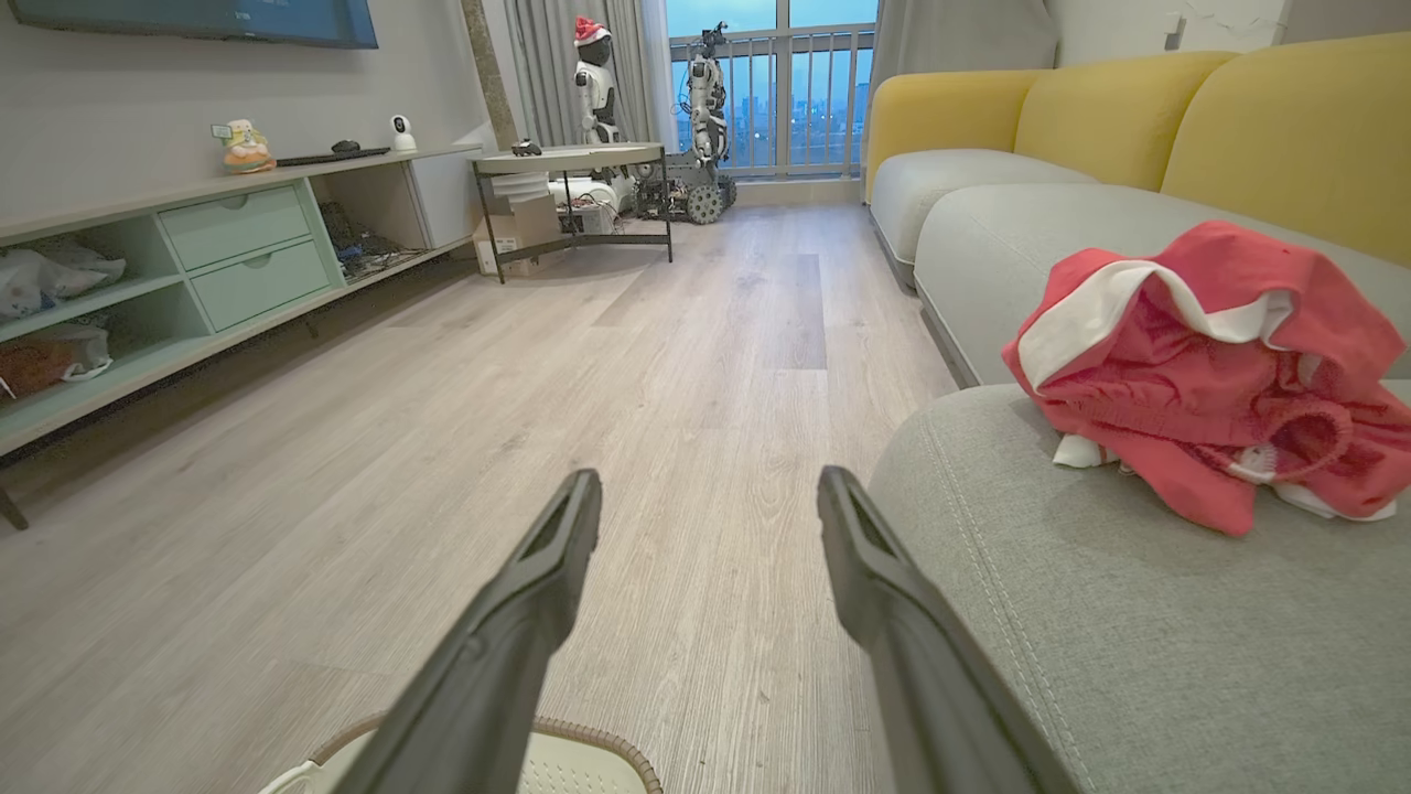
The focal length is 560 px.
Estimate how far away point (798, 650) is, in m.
0.680
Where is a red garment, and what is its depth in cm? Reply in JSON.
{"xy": [1203, 356], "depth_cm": 30.4}
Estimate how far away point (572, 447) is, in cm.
113.1
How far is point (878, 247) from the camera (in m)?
2.445
